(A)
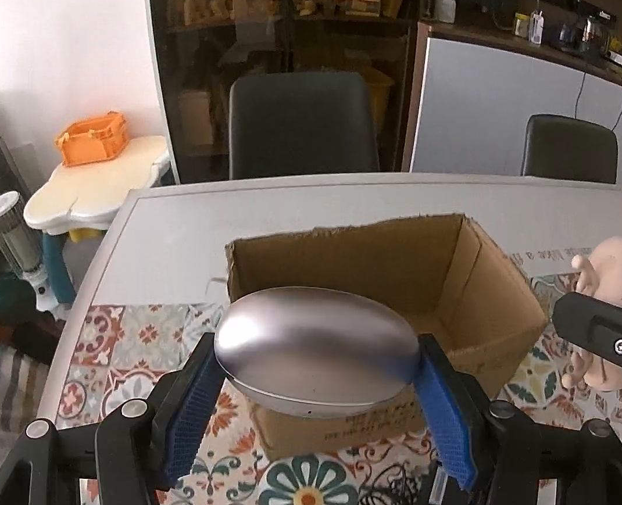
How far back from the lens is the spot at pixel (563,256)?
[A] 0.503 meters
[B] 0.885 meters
A
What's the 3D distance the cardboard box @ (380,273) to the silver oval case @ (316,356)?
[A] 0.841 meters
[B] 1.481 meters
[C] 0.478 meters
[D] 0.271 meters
D
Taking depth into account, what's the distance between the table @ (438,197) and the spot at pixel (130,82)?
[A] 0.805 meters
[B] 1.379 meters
B
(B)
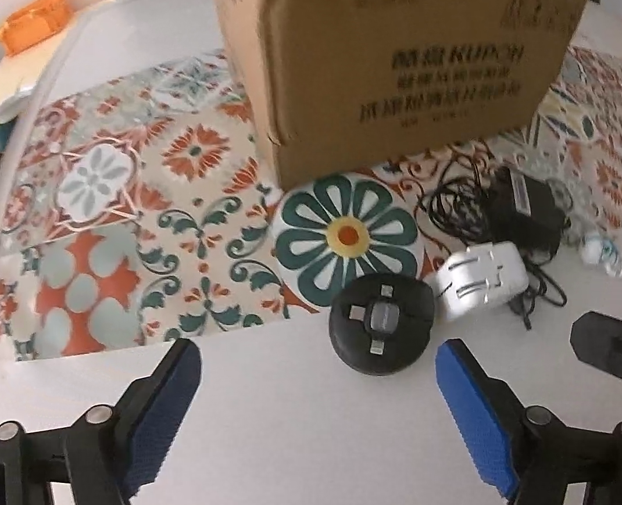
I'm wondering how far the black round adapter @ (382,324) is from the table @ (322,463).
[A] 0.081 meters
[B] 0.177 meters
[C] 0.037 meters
A
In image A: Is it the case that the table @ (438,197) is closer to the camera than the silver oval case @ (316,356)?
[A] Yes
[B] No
B
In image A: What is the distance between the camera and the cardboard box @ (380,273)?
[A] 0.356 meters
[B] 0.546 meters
A
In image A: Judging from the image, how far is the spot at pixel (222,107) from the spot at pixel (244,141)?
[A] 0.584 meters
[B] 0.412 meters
B
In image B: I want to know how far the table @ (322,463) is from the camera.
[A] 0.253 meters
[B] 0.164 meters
B
